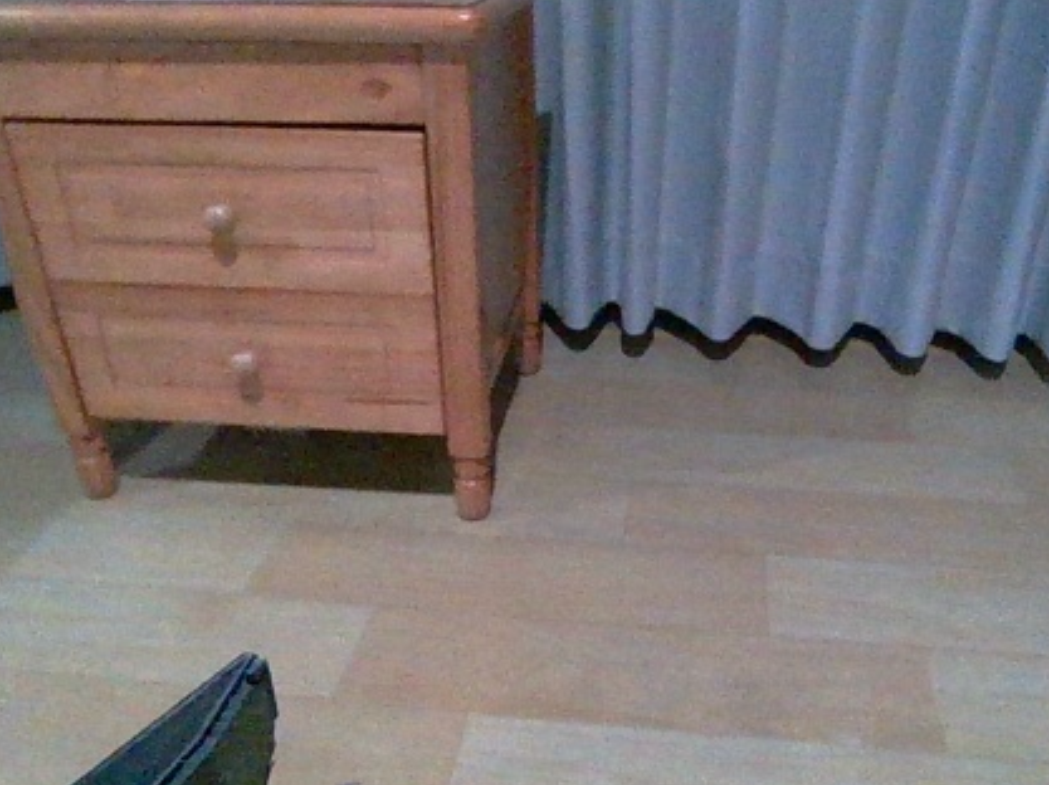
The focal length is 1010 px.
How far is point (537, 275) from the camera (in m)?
1.12
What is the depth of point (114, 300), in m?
0.91
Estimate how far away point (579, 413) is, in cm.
126.3
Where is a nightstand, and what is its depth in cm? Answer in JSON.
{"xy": [260, 174], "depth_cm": 84.6}
